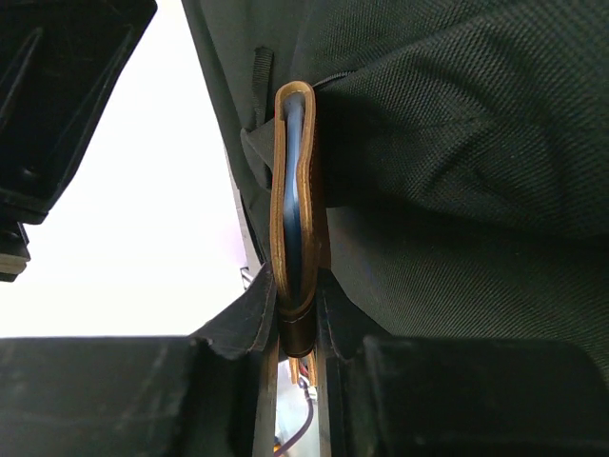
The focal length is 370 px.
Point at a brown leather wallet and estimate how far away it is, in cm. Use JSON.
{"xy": [297, 321], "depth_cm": 11.7}
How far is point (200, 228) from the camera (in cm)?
76.6
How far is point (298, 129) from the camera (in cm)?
12.5
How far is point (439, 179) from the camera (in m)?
0.115
